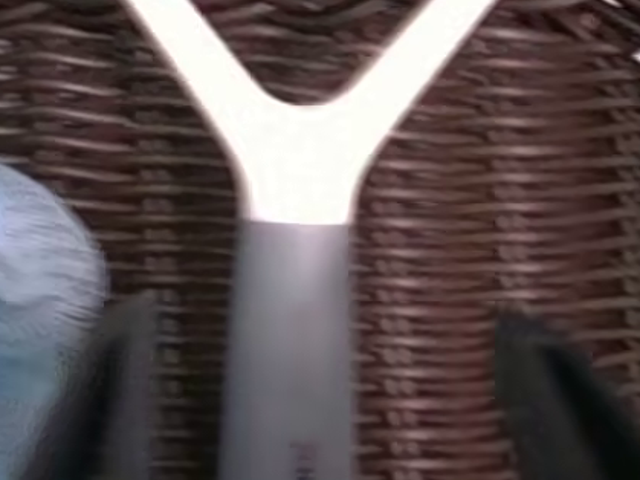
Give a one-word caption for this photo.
Wicker
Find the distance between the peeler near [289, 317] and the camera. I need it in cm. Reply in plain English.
The peeler near [289, 317] lies at roughly 15.4 cm from the camera.
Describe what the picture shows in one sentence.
A Y-shaped tool with a whitish fork and a grey handle is seen against a brown woven surface, with a pale blue rounded object at the left and dark gripper fingers near the bottom.
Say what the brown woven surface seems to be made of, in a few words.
Woven wicker or rattan
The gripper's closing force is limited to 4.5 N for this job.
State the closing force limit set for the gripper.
4.5 N
